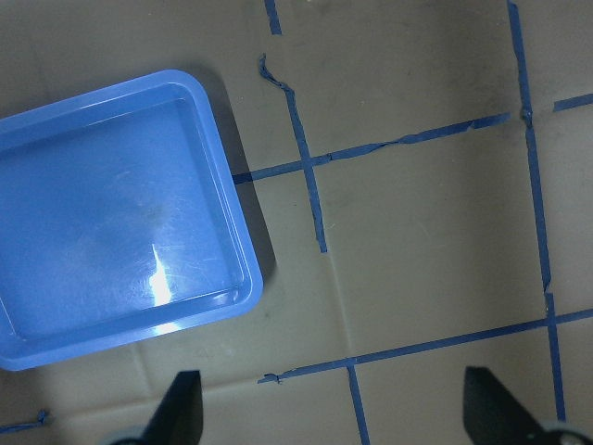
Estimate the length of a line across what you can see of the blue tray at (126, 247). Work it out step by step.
True size ≈ 26.5 cm
Edge pixels: (73, 97), (135, 340)
Size in the image = √((135 − 73)² + (340 − 97)²) = 251 px
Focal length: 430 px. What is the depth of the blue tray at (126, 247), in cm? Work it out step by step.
Distance = focal length × true size ÷ size in the image = 430 × 26.5 ÷ 251 = 45.4 cm
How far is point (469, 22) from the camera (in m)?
0.431
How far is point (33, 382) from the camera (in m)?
0.525
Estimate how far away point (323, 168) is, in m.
0.463
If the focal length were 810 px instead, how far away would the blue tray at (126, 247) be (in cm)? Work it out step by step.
Distance = focal length × true size ÷ size in the image = 810 × 26.5 ÷ 251 = 85.5 cm
